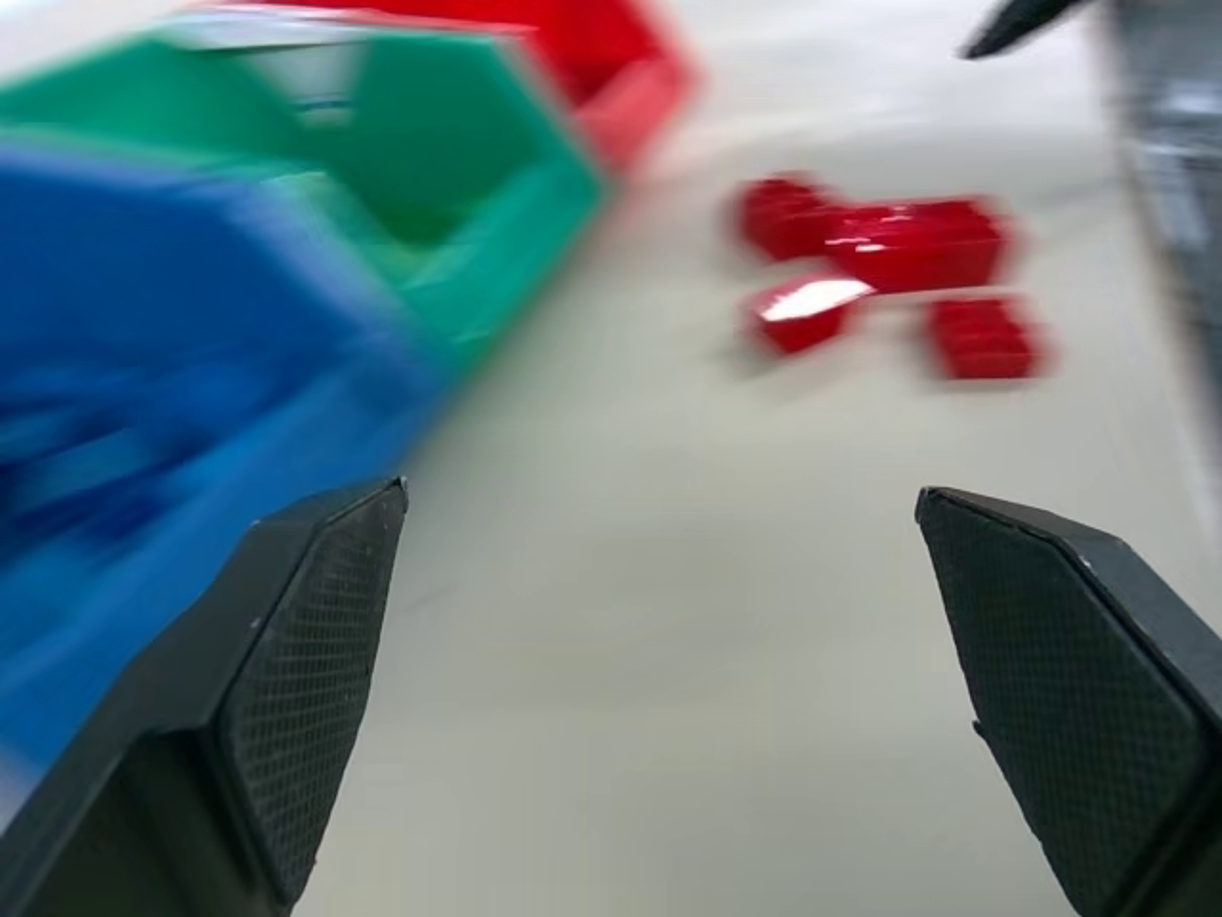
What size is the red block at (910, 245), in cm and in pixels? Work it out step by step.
Real size ~ 6.1 cm
Edges: (827, 251), (1010, 240)
Size in the image = sqrt((1010 - 827)**2 + (251 - 240)**2) = 183 px
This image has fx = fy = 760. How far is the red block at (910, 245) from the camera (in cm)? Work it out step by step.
Distance = focal length * real size / size in the image = 760 * 6.1 / 183 = 25.3 cm
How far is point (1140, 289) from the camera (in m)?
0.260
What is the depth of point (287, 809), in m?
0.065
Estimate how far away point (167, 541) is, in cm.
13.6
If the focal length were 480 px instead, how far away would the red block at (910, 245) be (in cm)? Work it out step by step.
Distance = focal length * real size / size in the image = 480 * 6.1 / 183 = 16.0 cm
